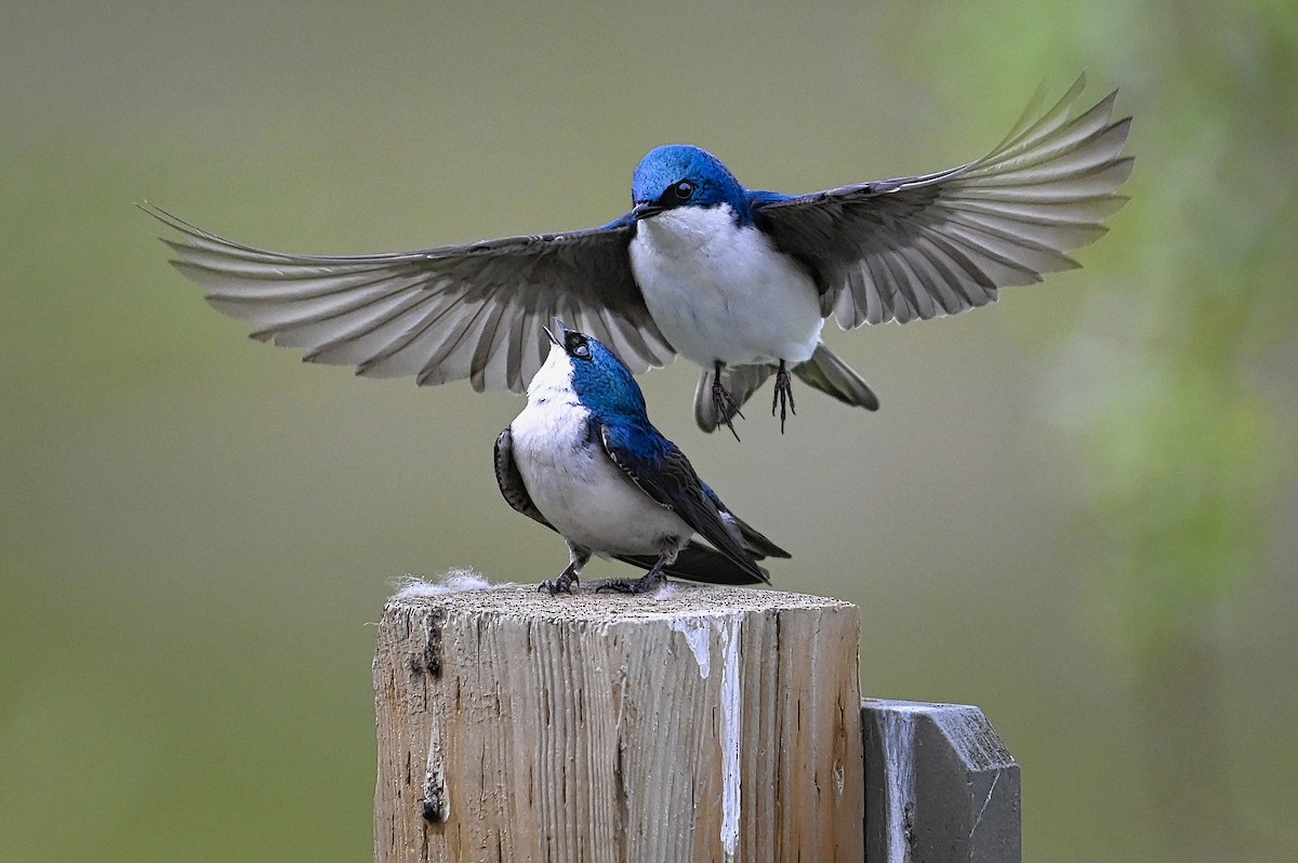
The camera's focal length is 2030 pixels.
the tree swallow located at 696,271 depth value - 61.4 cm
